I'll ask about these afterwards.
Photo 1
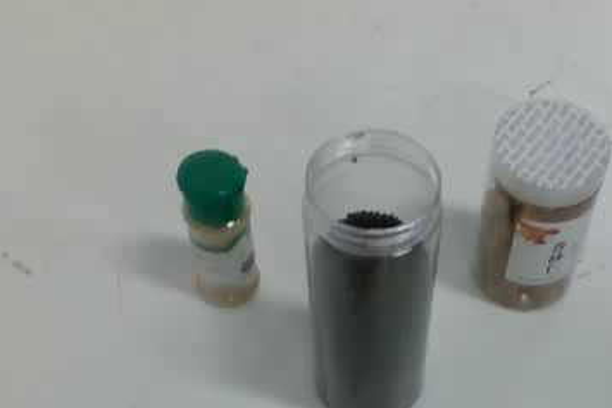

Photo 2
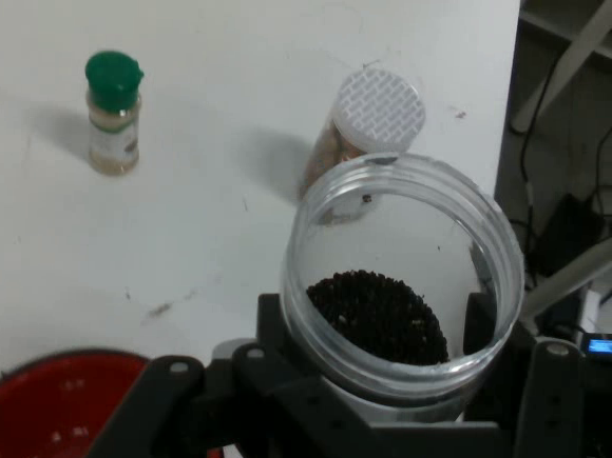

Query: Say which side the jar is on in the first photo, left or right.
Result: right
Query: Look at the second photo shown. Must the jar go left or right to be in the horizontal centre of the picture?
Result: right
